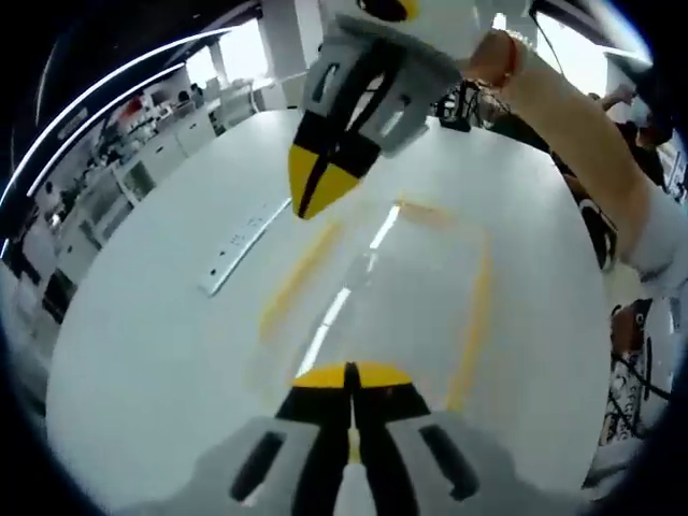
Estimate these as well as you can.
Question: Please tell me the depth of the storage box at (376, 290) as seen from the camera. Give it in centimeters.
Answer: 24.1 centimeters.

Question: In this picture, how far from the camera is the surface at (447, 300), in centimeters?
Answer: 22.4 centimeters.

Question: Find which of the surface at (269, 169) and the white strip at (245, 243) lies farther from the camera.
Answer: The surface at (269, 169).

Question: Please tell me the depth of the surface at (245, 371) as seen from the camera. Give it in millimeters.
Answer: 195 millimeters.

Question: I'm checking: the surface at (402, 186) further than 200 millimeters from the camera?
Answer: Yes.

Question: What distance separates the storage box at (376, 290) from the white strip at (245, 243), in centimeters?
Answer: 20.0 centimeters.

